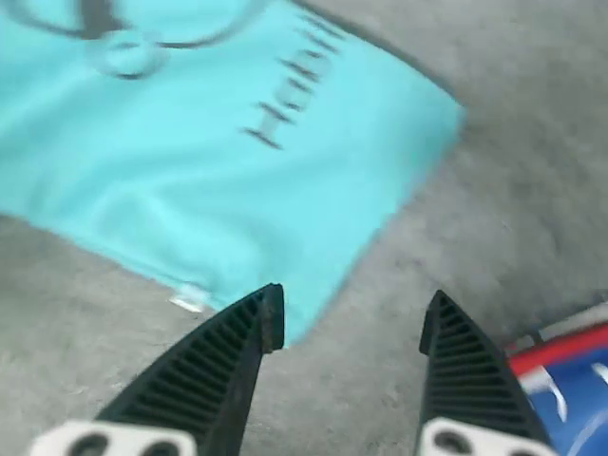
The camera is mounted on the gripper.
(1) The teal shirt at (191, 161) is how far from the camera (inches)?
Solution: ~8.6 in.
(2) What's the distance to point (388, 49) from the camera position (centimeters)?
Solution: ~20.3 cm.
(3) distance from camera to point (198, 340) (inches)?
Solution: ~4.1 in.
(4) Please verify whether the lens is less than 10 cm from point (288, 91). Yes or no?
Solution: No.
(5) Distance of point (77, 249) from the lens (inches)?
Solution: ~9.3 in.
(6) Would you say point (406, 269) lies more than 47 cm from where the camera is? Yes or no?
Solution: No.
